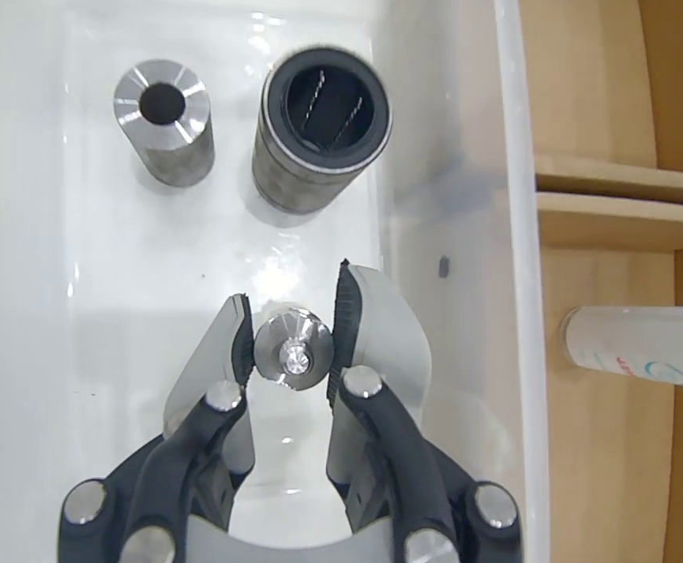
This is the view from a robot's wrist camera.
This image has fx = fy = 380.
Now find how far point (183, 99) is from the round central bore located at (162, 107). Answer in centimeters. 1.1 centimeters
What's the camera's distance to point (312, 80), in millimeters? 150 millimeters
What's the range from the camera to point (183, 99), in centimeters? 14.8 centimeters
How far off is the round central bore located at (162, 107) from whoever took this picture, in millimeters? 151 millimeters
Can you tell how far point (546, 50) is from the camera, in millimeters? 257 millimeters
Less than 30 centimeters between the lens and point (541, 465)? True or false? true
